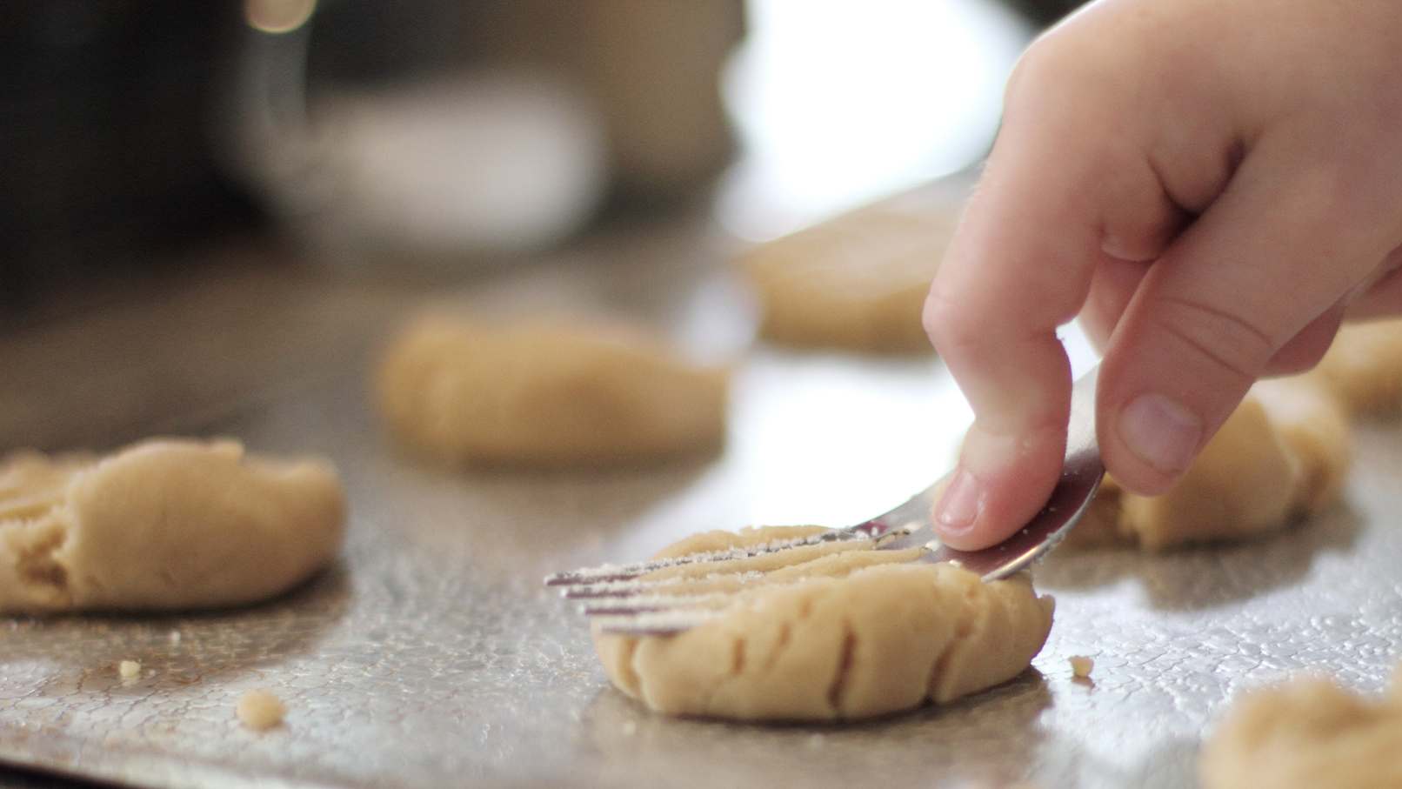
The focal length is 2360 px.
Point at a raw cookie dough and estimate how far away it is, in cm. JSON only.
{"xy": [830, 635], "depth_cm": 26.6}
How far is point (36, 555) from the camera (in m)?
0.318
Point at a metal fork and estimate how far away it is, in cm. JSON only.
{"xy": [884, 531], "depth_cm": 29.8}
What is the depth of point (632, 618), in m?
0.270
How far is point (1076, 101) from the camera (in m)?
0.257
